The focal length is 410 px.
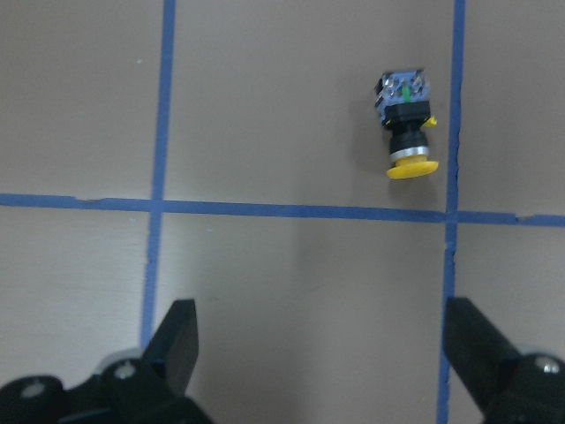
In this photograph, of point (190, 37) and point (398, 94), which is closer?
point (398, 94)

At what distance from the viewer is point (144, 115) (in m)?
0.332

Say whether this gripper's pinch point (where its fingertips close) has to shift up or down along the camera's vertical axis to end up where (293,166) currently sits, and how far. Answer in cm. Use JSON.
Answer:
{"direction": "up", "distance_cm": 7.4}

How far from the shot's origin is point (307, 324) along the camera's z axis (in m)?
0.332

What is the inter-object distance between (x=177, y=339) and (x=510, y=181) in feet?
1.032

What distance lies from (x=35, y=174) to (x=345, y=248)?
25.5 cm

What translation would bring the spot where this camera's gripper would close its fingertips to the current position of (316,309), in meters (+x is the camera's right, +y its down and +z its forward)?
(0.010, 0.041, 0.173)

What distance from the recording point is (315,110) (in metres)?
0.338

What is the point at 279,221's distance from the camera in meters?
0.334

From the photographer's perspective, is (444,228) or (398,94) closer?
(398,94)

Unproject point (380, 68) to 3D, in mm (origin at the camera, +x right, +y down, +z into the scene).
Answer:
(75, -118, 341)

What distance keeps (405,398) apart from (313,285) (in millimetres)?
118

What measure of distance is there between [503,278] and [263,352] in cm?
20.5

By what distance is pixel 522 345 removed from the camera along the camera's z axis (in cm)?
33.8

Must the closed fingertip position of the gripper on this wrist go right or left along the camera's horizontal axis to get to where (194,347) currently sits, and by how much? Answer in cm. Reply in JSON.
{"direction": "left", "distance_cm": 4.4}

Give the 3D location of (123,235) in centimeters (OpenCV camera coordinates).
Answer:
(-13.3, 2.0, 32.9)

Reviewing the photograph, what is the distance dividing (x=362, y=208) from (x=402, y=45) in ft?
0.457

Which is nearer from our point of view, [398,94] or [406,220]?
[398,94]

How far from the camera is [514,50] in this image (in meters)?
0.345

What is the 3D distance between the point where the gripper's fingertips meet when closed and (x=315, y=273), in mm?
175

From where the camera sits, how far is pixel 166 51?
1.097 feet

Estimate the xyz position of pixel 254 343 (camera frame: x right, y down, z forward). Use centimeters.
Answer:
(-2.8, 10.6, 33.0)

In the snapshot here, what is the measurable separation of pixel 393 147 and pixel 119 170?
21.7cm

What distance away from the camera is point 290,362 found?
1.084 feet

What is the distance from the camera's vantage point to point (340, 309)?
13.12 inches
